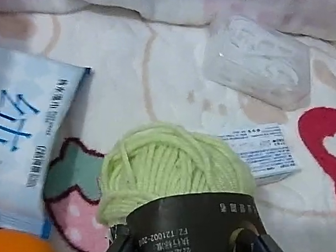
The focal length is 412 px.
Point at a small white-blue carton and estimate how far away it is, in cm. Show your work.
Position in the image: (263, 153)
Opposite edges: (249, 128), (270, 182)
Size in pixels = sqrt((270 - 249)^2 + (182 - 128)^2) = 58 px
Actual size: about 4.2 cm
Distance from the camera = focal length * actual size / size in pixels = 412 * 4.2 / 58 = 29.8 cm
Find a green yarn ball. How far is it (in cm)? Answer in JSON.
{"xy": [175, 164], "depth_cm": 16.8}
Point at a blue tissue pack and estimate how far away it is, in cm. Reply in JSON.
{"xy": [5, 147], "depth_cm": 21.8}
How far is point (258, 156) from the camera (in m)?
0.289
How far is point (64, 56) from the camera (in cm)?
28.5
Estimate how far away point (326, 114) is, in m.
0.365
